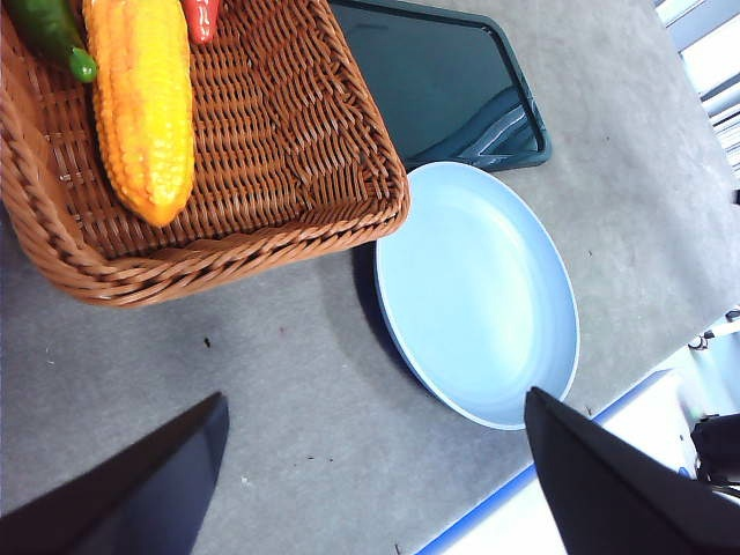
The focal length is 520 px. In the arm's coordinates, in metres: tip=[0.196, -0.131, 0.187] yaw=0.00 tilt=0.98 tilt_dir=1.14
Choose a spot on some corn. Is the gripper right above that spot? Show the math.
Corn: at (141, 102)
Going straight down, the gripper lands at: (191, 486)
Error right in the image ≈ -0.066 m
Error up in the image ≈ 0.151 m
Image right, in the arm's axes = (cos(yaw), sin(yaw)) = (cos(0.00), sin(0.00)) = (1.000, 0.000)
Image up, in the arm's axes = (-sin(yaw), cos(yaw)) = (0.000, 1.000)
Move = error right × image right + error up × image up = -0.066 × (1.000, 0.000) + 0.151 × (0.000, 1.000) = (-0.066, 0.151) m
Target = tip + move = (0.196, -0.131) + (-0.066, 0.151) = (0.130, 0.020) m
Distance to move = √((-0.066)² + 0.151²) = 0.165 m
Lined up (within 0.02 m)? 0.165 ≥ 0.02, so no
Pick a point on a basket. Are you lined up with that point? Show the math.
Basket: at (290, 207)
Going straight down, the gripper lands at: (191, 486)
Error right in the image ≈ 0.027 m
Error up in the image ≈ 0.158 m
Image right, in the arm's axes = (cos(yaw), sin(yaw)) = (cos(0.00), sin(0.00)) = (1.000, 0.000)
Image up, in the arm's axes = (-sin(yaw), cos(yaw)) = (0.000, 1.000)
Move = error right × image right + error up × image up = 0.027 × (1.000, 0.000) + 0.158 × (0.000, 1.000) = (0.027, 0.158) m
Target = tip + move = (0.196, -0.131) + (0.027, 0.158) = (0.223, 0.027) m
Distance to move = √(0.027² + 0.158²) = 0.160 m
Lined up (within 0.02 m)? 0.160 ≥ 0.02, so no
